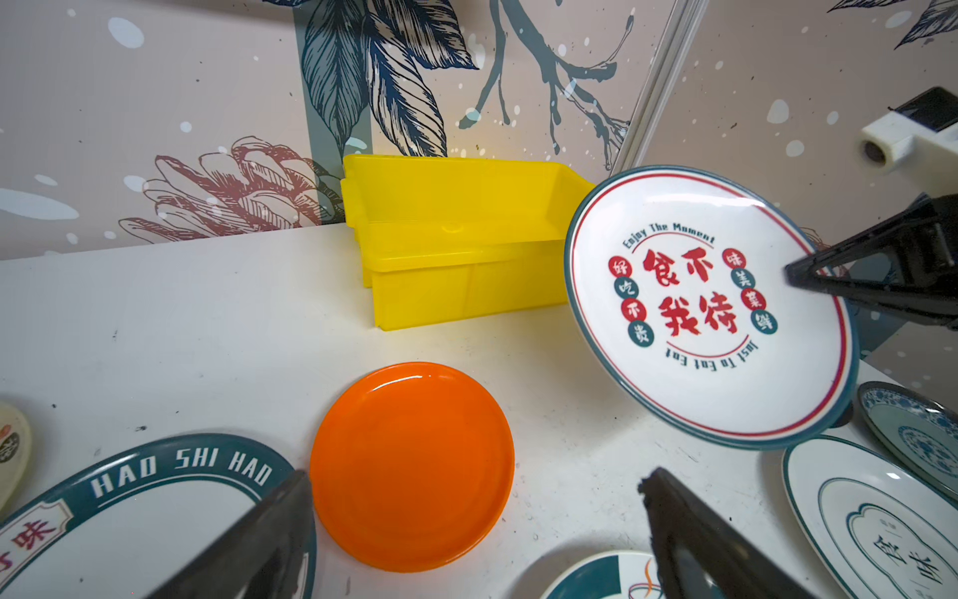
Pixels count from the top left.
Input: If the teal-rimmed plate near column 733, row 350 were pushed directly away from the centre of the photo, which way would it move in the image, right or left?
Output: Right
Input: Suppose a half-photo thumbnail must exclude the teal-rimmed plate near column 733, row 350. Which half, left or right, should it show?
Output: Left
